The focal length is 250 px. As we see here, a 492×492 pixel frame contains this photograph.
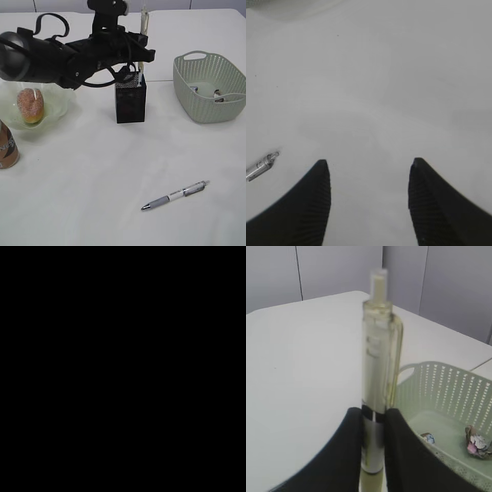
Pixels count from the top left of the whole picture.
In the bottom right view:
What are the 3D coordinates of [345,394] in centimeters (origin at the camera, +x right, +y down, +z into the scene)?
(-4.3, 4.6, 46.3)

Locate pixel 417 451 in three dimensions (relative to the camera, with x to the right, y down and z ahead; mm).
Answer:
(16, 26, 83)

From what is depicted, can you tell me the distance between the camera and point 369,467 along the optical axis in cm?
11.9

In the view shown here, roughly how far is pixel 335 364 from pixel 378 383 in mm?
451

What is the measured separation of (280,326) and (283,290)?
0.865 feet

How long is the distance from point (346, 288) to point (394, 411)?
1.019 meters

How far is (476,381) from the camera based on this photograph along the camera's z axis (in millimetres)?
371

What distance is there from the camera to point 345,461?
0.250ft

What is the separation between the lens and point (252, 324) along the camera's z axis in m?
0.704

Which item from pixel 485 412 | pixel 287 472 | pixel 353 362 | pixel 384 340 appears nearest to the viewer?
pixel 384 340

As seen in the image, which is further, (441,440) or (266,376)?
(266,376)

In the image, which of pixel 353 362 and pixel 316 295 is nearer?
pixel 353 362

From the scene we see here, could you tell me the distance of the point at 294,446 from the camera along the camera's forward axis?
36.5 cm

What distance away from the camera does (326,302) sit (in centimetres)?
86.9

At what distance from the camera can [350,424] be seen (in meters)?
0.101

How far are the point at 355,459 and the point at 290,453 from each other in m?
0.302

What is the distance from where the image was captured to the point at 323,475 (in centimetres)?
6.9
